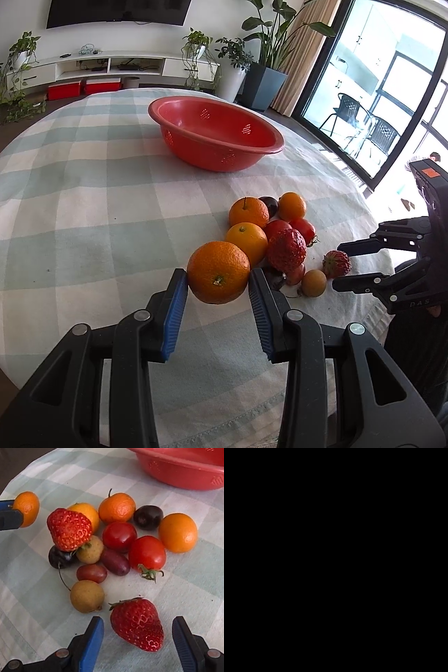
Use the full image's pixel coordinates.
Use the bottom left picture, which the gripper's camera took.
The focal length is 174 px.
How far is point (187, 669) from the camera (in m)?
0.080
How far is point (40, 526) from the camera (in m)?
0.192
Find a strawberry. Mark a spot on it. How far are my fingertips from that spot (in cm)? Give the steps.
Where the fingertips would meet: pixel (138, 624), depth ≈ 12.9 cm
Strawberry: pixel (138, 625), depth ≈ 10.9 cm
Forward = object depth - fingertip depth = 10.9 - 12.9 = -2.0 cm
Right of the fingertips ≈ 0.0 cm
Down from the fingertips ≈ -0.5 cm
Distance = √(forward² + right² + down²) = √((-2.0)² + 0.0² + (-0.5)²) = 2.1 cm
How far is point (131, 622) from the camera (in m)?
0.109
